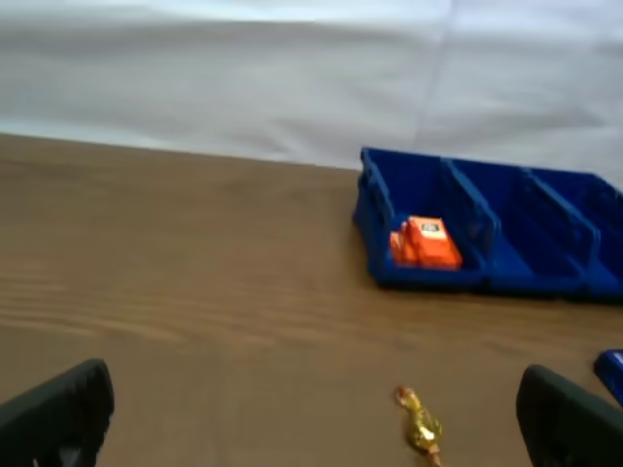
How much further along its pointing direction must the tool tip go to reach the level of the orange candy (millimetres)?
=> 281 millimetres
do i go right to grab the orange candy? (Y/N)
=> Y
